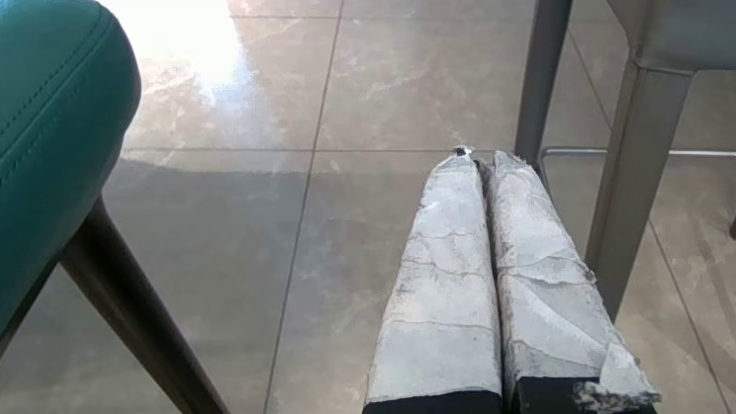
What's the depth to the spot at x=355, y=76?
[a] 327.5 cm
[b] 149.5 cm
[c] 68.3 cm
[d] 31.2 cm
[b] 149.5 cm
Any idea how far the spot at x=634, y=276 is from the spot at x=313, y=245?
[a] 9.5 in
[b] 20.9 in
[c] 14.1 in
[b] 20.9 in
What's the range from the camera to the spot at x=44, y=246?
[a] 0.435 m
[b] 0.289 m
[b] 0.289 m
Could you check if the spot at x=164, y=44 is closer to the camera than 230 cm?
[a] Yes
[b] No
[a] Yes
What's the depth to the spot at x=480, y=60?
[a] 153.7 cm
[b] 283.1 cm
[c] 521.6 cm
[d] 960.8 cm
[a] 153.7 cm
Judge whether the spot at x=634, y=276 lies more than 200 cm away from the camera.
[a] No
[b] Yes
[a] No
